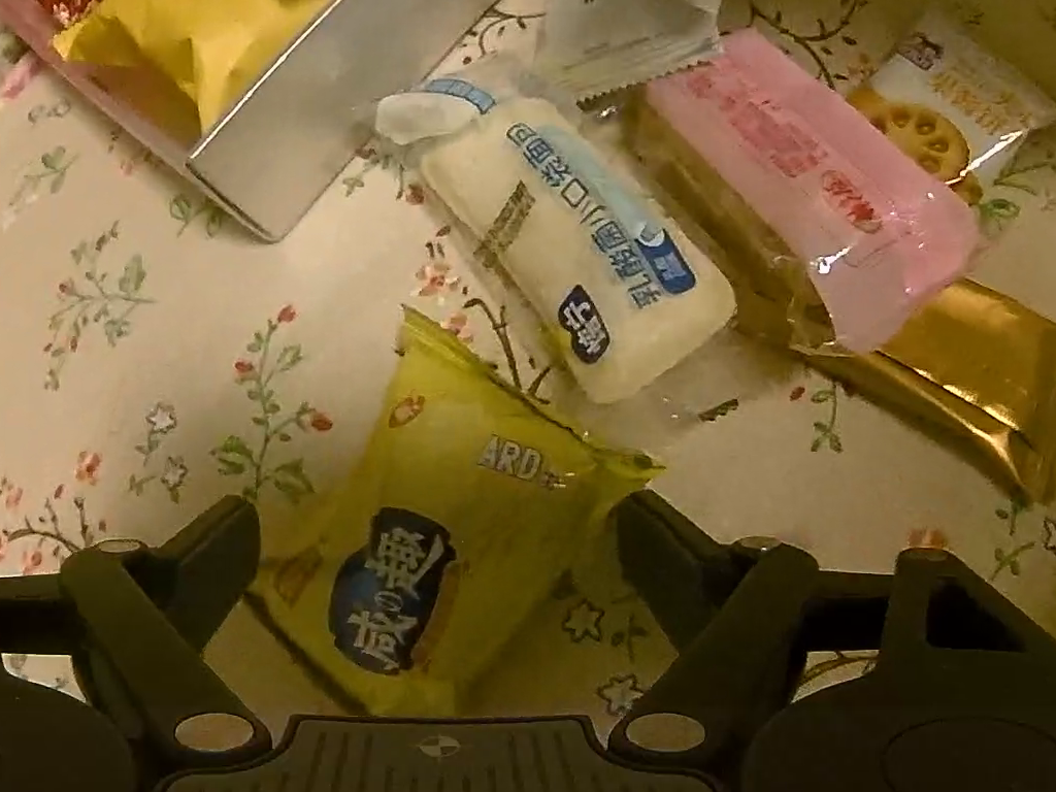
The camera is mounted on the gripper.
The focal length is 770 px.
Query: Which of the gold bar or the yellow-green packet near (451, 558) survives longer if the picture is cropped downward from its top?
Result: the yellow-green packet
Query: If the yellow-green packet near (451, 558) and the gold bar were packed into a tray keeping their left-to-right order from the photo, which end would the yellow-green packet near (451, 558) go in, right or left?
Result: left
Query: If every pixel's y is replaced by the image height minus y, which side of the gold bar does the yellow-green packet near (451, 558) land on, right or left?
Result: left
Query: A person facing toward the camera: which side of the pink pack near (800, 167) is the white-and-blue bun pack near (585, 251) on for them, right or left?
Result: right
